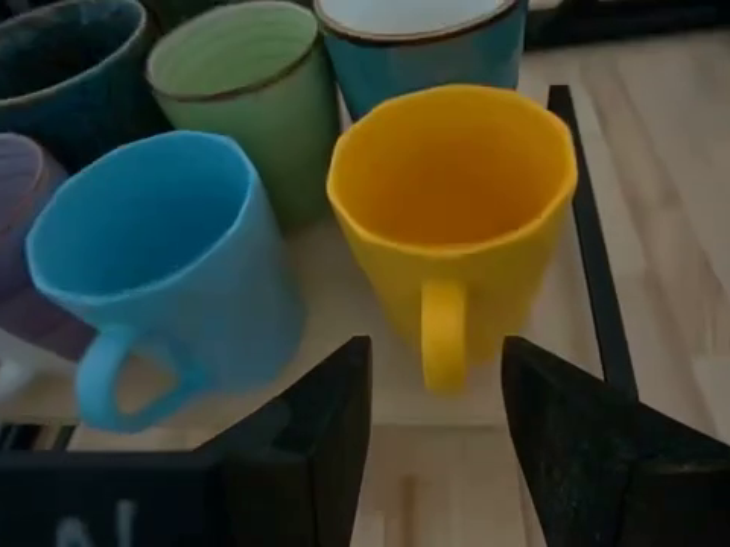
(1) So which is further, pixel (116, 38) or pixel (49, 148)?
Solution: That would be pixel (116, 38).
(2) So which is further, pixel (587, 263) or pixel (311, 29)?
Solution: That would be pixel (311, 29).
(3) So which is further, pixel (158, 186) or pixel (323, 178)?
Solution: That would be pixel (323, 178).
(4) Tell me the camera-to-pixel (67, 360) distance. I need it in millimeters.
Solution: Estimated at 242 millimetres.
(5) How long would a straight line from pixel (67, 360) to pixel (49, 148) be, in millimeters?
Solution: About 99 millimetres.
